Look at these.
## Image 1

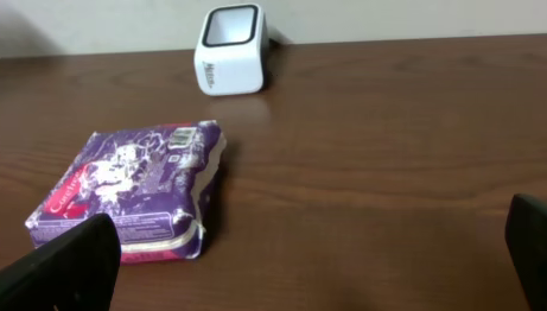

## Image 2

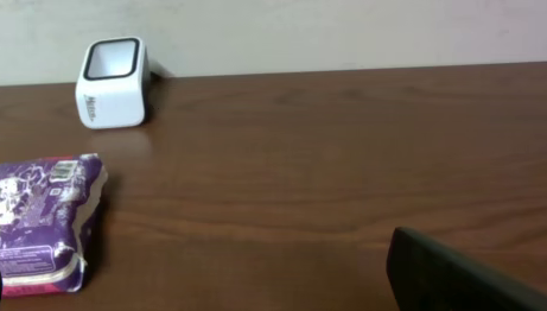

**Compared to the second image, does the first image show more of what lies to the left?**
yes

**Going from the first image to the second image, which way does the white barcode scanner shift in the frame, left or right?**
left

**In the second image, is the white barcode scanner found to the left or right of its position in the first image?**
left

